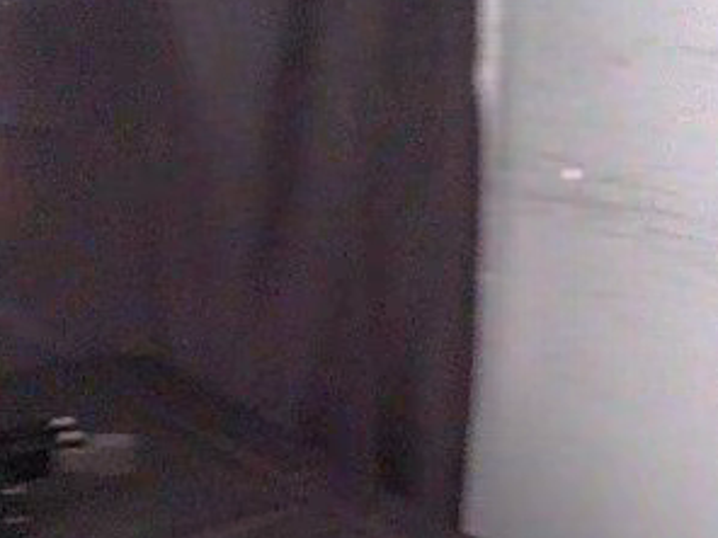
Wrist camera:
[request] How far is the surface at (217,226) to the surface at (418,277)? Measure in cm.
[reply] About 19.8 cm.
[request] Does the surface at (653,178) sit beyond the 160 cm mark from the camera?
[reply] No
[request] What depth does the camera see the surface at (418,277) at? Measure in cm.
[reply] Approximately 92.6 cm.
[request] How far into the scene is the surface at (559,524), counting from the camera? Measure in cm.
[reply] About 93.1 cm from the camera.
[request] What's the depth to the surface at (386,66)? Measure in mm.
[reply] It's 880 mm away.
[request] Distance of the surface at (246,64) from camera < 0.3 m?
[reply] No
